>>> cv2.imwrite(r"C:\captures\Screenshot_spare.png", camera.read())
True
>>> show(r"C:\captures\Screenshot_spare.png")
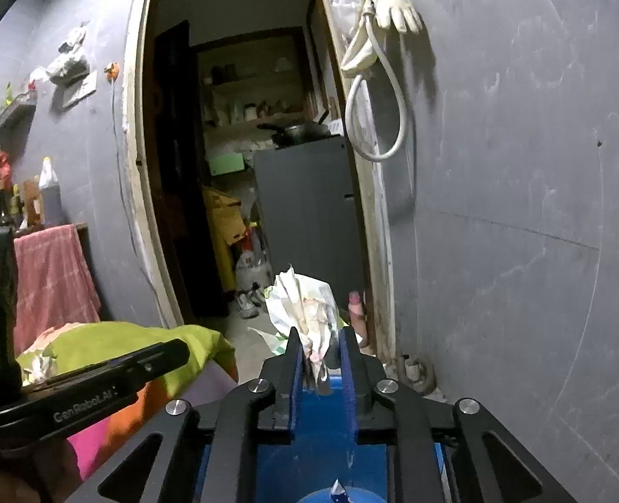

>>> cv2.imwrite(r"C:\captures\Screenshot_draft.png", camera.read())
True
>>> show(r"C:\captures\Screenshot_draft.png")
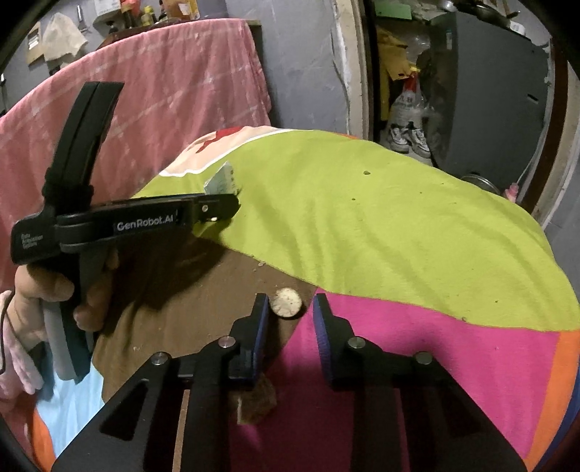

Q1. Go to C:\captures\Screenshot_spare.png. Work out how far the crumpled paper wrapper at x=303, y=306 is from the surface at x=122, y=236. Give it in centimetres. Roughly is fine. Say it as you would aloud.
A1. eighty-four centimetres

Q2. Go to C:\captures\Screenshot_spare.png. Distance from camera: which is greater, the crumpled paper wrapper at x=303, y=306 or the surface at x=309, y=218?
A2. the surface at x=309, y=218

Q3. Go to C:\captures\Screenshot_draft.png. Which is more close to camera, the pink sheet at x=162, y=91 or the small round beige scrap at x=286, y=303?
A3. the small round beige scrap

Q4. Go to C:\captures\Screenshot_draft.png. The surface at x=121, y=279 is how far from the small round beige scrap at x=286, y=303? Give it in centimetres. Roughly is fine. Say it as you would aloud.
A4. fifteen centimetres

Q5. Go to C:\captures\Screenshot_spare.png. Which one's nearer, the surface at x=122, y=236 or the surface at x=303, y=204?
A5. the surface at x=122, y=236

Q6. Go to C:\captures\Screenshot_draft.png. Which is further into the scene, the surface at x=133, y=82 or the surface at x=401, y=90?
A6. the surface at x=401, y=90

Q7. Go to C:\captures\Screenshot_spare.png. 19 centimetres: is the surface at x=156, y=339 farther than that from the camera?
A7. yes

